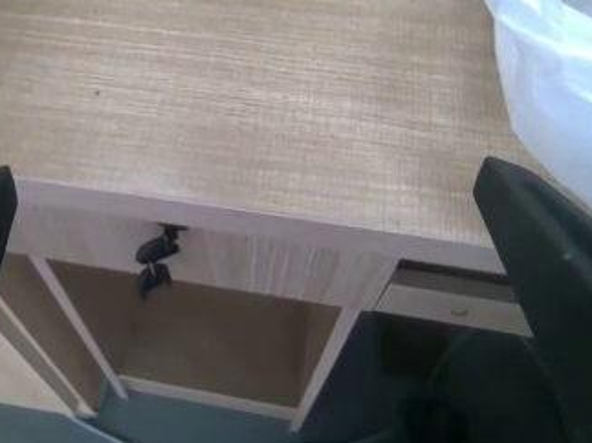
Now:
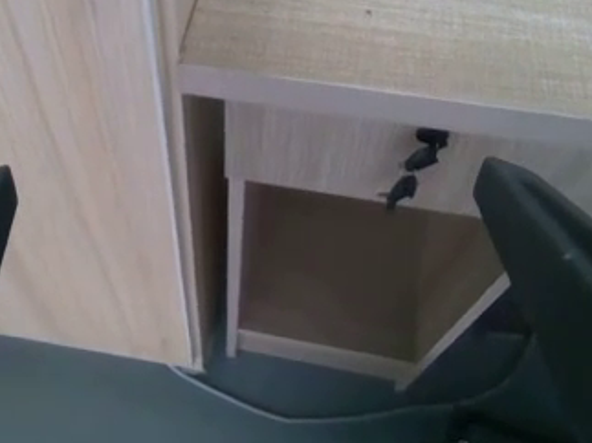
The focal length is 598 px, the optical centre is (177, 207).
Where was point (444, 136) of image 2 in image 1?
[173, 227]
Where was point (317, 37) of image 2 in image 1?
[34, 122]
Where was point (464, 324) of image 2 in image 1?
[320, 380]
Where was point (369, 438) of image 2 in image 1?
out of view
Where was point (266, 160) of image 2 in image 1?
[36, 239]
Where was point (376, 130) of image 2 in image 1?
[115, 215]
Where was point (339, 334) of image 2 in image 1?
[222, 378]
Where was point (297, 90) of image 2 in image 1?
hidden
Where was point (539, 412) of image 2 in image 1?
out of view
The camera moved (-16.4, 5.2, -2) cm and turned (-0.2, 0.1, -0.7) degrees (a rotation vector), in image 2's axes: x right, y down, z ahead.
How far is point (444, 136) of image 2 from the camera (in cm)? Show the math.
Match in image 1: (173, 227)
Lens distortion: small
Corrected for the turn = (173, 227) rotated by (0.2, -0.1, 0.7) degrees = (172, 225)
Shift in x = 172 - 444 = -272 px
Pixels from centre = 172 - 177 = -5 px
Depth = (focal length * move right - pixels from centre * move ahead) / shift = (598 * (-16.4) - (-5) * (-2)) / (-272) = (-9807.2 - 10) / (-272) = -9817.2 / (-272) = 36.1 cm
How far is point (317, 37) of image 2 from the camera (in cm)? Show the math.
Match in image 1: (34, 122)
Lens distortion: small
Corrected for the turn = (34, 122) rotated by (0.2, -0.1, 0.7) degrees = (34, 118)
Shift in x = 34 - 317 = -283 px
Pixels from centre = 34 - 177 = -143 px
Depth = (focal length * move right - pixels from centre * move ahead) / shift = (598 * (-16.4) - (-143) * (-2)) / (-283) = (-9807.2 - 286) / (-283) = -10093.2 / (-283) = 35.7 cm
